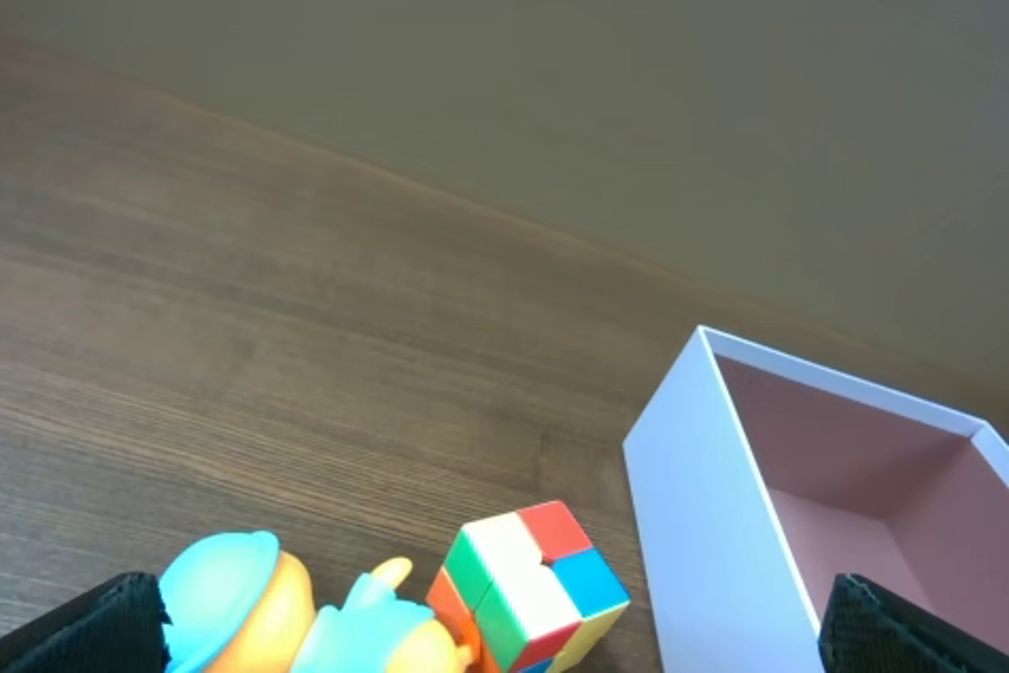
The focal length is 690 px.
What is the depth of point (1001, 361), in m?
0.696
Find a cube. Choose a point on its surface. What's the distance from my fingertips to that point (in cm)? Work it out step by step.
Where the fingertips would meet: pixel (489, 608), depth ~ 9.5 cm
Cube: pixel (529, 597), depth ~ 24.0 cm
Ahead = object depth - fingertip depth = 24.0 - 9.5 = 14.5 cm
Right of the fingertips ~ 1.3 cm
Down from the fingertips ~ 4.8 cm
Straight-line distance = sqrt(ahead**2 + right**2 + down**2) = sqrt(14.5**2 + 1.3**2 + 4.8**2) = 15.3 cm
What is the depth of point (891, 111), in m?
0.558
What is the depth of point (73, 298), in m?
0.348
